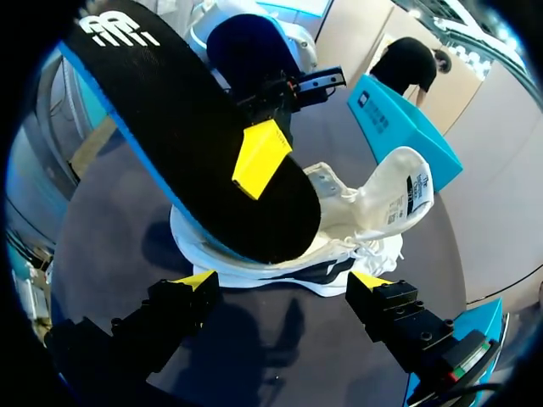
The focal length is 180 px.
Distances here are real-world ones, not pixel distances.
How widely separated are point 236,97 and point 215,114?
0.082 m

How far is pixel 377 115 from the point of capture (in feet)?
1.270

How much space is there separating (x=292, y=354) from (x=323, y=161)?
1.047ft

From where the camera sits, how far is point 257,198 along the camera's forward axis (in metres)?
0.097

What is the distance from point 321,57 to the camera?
1264mm

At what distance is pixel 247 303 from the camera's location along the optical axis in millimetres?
178

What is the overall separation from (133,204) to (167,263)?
0.350ft

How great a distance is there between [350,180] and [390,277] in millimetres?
194

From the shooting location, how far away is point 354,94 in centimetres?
50.4

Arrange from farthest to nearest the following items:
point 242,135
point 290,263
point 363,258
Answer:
point 363,258
point 290,263
point 242,135

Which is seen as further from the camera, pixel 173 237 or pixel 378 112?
pixel 378 112

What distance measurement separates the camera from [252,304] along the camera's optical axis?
17.9 centimetres

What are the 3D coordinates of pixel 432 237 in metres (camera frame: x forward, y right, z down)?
(0.323, 0.366, 0.072)

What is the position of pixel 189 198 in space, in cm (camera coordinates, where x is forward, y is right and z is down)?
(6.5, -3.8, -0.4)

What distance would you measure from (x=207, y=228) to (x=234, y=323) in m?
0.151

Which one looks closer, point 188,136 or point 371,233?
point 188,136

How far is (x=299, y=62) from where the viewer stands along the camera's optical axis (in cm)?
12.0

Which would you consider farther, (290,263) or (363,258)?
(363,258)

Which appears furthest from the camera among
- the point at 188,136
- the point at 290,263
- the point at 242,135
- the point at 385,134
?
the point at 385,134

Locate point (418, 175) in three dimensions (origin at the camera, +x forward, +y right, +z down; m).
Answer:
(0.103, 0.100, -0.025)

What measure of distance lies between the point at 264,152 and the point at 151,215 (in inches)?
7.89

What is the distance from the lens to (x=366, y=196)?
0.514 ft

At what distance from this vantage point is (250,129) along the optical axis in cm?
9.2
